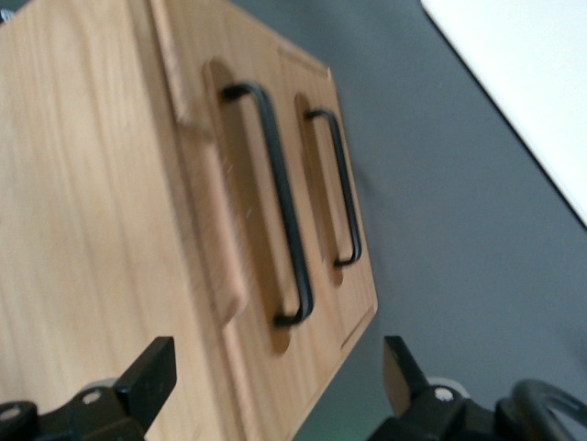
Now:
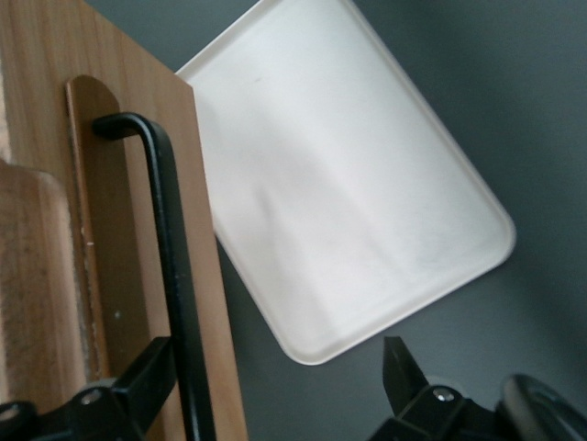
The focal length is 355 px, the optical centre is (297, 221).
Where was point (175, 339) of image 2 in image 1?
on the gripper
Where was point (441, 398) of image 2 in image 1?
on the gripper
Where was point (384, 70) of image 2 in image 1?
out of view
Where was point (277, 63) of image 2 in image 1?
out of view
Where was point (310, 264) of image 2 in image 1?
out of view
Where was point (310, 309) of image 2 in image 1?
out of view
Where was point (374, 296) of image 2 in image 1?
out of view
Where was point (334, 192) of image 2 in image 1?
out of view
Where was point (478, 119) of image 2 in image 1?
out of view
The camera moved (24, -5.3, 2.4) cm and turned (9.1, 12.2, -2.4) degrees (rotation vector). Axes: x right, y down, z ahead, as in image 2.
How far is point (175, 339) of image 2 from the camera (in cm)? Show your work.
Same point in image 1: it moves with the camera, so can't triangulate
Depth by eye ~ 13.9 cm
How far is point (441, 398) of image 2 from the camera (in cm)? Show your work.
Same point in image 1: it moves with the camera, so can't triangulate
Depth by eye ~ 9.3 cm
